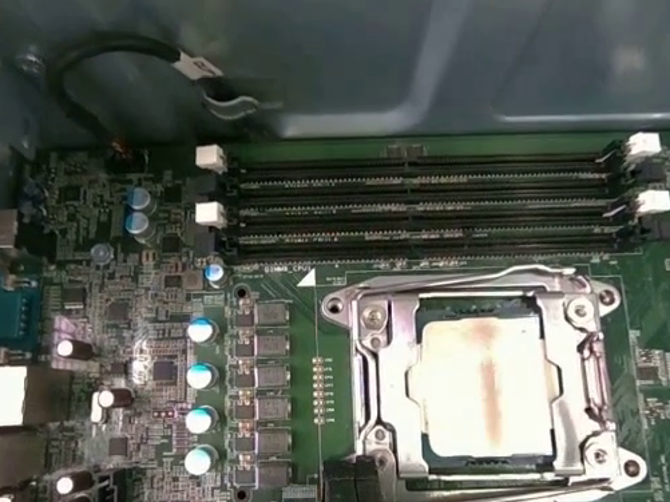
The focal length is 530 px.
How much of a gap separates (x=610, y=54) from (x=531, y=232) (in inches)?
2.37

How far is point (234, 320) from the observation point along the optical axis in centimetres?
18.0

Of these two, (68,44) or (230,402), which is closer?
(68,44)

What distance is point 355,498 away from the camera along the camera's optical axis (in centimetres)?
13.0

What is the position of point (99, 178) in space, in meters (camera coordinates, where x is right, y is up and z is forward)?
(-0.086, 0.026, 0.192)

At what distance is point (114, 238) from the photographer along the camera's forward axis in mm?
187

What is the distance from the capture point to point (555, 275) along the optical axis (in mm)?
183

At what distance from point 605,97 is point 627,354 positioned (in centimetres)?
8.7

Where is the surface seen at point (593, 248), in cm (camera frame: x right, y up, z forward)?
(9.0, 0.1, 18.7)

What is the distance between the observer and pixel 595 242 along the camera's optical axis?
0.616ft

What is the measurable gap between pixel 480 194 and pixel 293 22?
0.292 feet

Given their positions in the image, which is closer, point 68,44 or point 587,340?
point 68,44

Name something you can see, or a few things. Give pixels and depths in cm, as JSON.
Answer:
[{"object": "cpu", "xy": [487, 386], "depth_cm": 16.9}, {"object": "green circuit board", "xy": [284, 222], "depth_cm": 18.7}]

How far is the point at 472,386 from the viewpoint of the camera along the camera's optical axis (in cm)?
16.9

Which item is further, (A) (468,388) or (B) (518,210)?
(B) (518,210)

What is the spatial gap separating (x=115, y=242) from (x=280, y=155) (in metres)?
0.07

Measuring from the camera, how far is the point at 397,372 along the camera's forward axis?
171 millimetres

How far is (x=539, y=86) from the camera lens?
17.5cm
